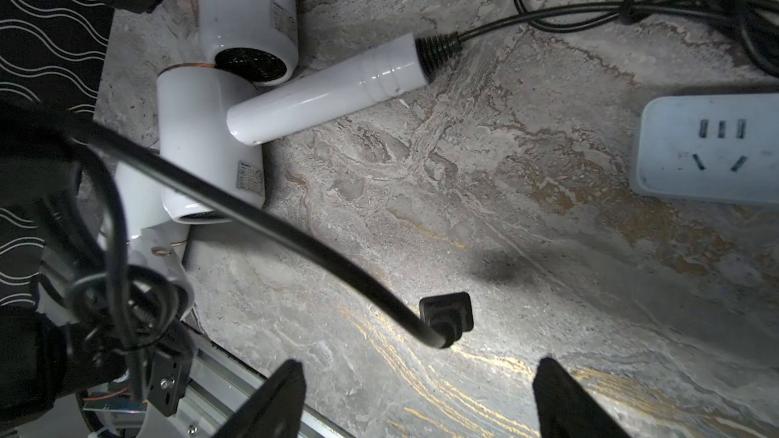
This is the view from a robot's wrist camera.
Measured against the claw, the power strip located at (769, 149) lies right.
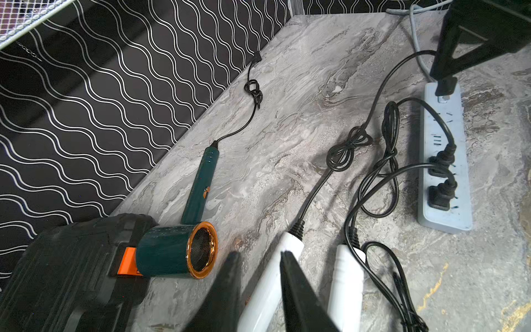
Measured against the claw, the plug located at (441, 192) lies right.
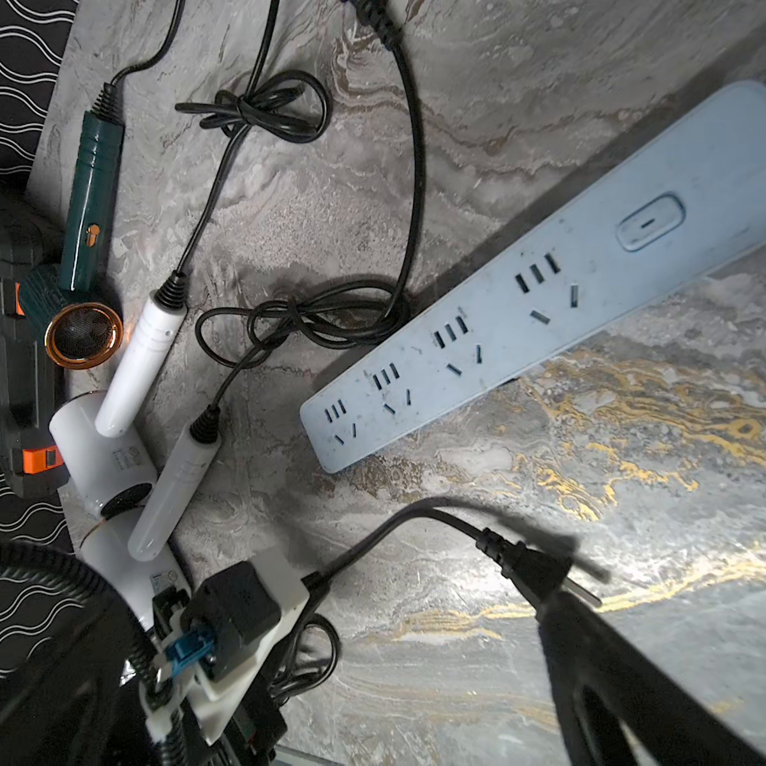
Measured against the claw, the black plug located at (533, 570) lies right.
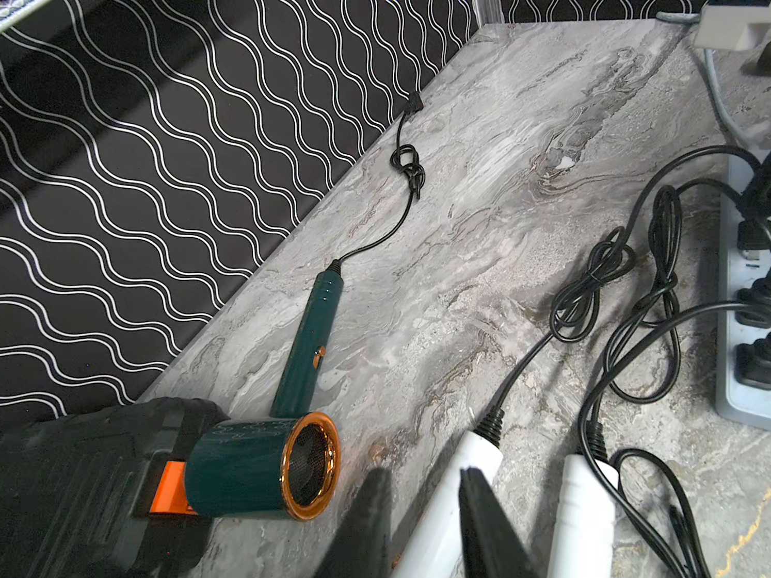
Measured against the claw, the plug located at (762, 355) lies right.
